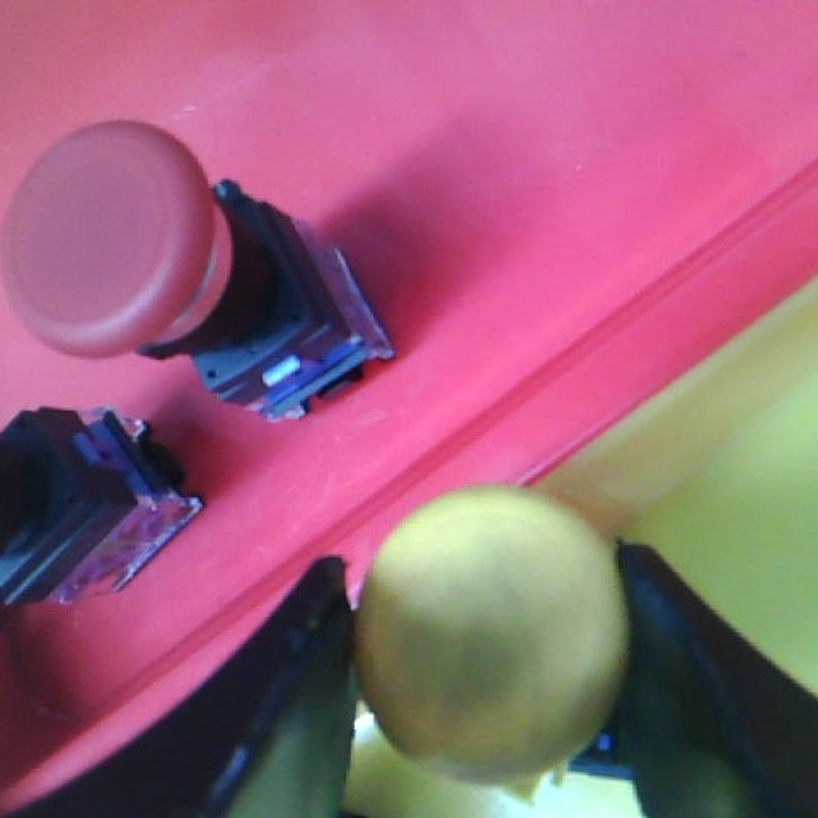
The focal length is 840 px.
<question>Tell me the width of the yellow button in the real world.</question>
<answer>~3.3 centimeters</answer>
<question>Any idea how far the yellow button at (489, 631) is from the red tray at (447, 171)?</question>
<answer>~13.0 centimeters</answer>
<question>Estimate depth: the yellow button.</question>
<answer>~9.8 centimeters</answer>
